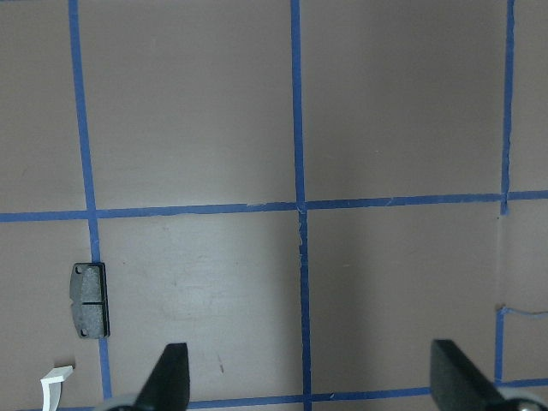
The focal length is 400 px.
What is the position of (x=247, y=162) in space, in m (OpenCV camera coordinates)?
(-0.034, -0.051, 0.455)

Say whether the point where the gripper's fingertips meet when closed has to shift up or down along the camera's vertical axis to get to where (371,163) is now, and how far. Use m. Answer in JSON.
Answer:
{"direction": "up", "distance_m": 0.109}

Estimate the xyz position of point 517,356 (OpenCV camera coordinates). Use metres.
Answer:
(0.303, 0.188, 0.497)

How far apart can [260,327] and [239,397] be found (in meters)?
0.093

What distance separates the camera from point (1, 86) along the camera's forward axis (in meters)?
0.434

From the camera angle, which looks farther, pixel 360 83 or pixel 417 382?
pixel 417 382

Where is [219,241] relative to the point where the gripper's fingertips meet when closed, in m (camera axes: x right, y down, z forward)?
(-0.079, -0.017, 0.304)

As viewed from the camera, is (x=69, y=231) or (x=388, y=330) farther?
(x=388, y=330)

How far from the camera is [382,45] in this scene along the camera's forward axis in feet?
1.464

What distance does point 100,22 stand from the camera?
0.431 meters

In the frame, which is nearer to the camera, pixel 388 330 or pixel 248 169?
pixel 248 169

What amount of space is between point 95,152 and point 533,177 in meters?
0.510

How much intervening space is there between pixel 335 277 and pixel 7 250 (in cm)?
38.1

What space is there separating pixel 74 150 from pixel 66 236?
0.327 ft

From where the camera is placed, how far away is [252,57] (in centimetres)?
44.2

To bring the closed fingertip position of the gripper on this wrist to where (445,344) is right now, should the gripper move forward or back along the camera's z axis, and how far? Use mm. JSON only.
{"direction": "back", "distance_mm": 20}

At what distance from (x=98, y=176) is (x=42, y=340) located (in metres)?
0.207

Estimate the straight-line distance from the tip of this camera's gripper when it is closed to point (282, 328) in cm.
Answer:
33.1

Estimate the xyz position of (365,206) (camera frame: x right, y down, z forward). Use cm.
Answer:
(10.4, 0.0, 46.6)

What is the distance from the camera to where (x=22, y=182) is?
447 millimetres

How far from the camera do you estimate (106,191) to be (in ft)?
1.483

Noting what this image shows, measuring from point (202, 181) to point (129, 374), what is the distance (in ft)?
0.821

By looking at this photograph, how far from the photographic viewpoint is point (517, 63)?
0.455 meters

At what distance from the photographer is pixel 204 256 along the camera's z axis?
46.5 centimetres

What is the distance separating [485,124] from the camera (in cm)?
46.1
